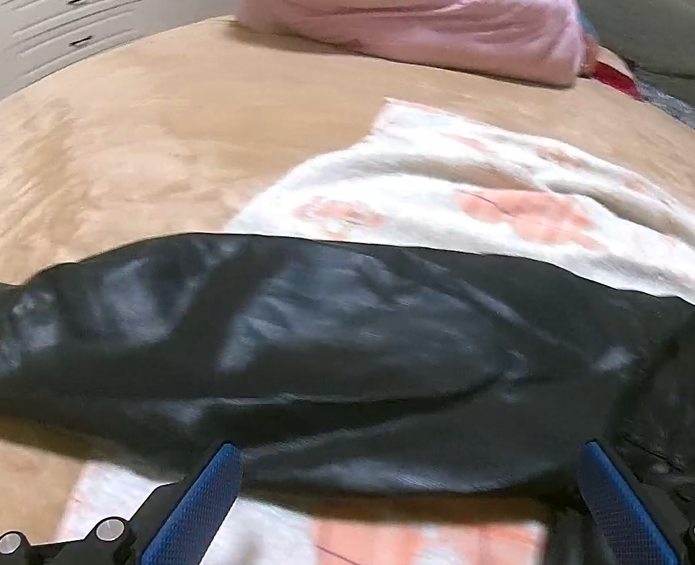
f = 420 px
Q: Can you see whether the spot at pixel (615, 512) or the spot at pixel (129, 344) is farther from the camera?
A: The spot at pixel (129, 344)
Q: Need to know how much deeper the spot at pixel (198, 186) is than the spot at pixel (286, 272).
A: 11 cm
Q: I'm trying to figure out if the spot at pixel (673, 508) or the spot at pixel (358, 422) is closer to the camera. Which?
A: The spot at pixel (673, 508)
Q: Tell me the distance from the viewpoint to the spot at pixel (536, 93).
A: 78 cm
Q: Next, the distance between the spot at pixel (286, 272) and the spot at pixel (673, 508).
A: 22 cm
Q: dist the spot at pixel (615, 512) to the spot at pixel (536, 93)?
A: 92 cm
